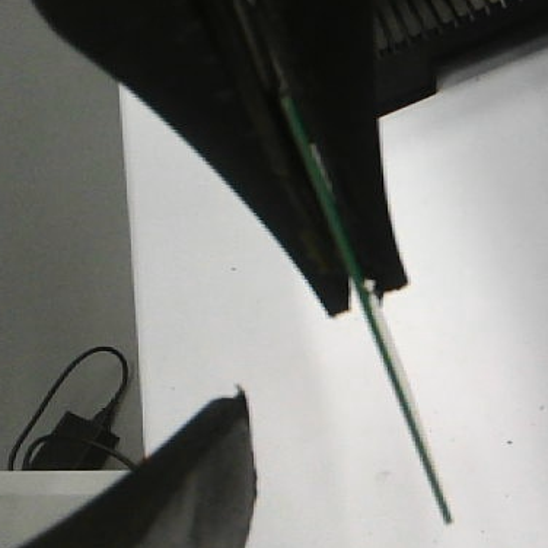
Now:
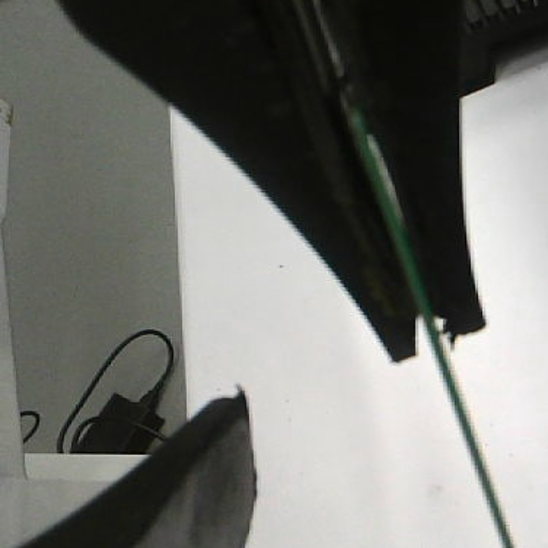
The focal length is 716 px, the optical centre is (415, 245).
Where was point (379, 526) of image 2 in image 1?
[330, 512]
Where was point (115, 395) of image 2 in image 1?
[68, 413]
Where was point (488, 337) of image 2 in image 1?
[432, 331]
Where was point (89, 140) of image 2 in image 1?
[38, 156]
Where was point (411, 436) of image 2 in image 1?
[360, 426]
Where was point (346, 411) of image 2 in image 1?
[297, 405]
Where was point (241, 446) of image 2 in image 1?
on the gripper
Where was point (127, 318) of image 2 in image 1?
[79, 335]
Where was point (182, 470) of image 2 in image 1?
on the gripper
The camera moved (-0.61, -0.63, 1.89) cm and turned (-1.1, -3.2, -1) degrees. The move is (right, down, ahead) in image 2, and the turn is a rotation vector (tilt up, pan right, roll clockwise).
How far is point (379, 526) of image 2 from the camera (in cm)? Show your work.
In image 1: (330, 512)
Lens distortion: small
Corrected for the turn = (330, 512) rotated by (1.1, 3.2, 1) degrees = (366, 494)
Disparity in y = 494 − 526 = -32 px
Pixels from centre = 494 − 245 = 249 px
Depth = (focal length × move down − pixels from centre × move ahead) ÷ disparity = (716 × (-0.63) − 249 × 1.89) ÷ (-32) = (-451.08 − 470.61) ÷ (-32) = -921.69 ÷ (-32) = 28.8 cm
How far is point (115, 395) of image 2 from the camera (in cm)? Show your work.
In image 1: (68, 413)
Lens distortion: small
Corrected for the turn = (68, 413) rotated by (1.1, 3.2, 1) degrees = (115, 389)
Disparity in y = 389 − 395 = -6 px, too small to triangulate
Estimated depth ≈ 126.2 cm
